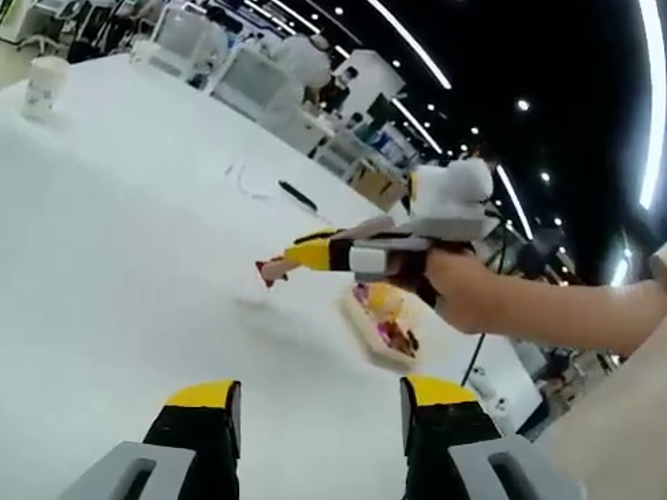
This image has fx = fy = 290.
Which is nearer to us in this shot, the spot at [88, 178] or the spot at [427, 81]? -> The spot at [88, 178]
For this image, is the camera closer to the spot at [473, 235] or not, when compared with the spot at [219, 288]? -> Yes
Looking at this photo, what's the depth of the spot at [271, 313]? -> Around 345 mm
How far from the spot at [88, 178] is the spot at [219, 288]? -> Around 223 mm
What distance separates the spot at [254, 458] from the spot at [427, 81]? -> Around 6058 mm
